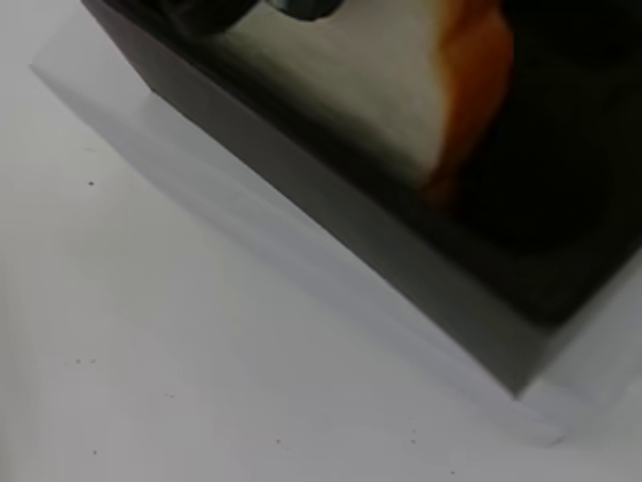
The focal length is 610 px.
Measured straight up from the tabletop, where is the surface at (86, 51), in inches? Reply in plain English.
It's 4.2 inches up.
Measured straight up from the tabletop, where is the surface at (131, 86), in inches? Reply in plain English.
It's 4.2 inches up.
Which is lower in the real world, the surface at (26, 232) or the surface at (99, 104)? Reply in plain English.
It's the surface at (26, 232).
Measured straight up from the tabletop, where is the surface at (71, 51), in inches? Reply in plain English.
Its height is 4.2 inches.
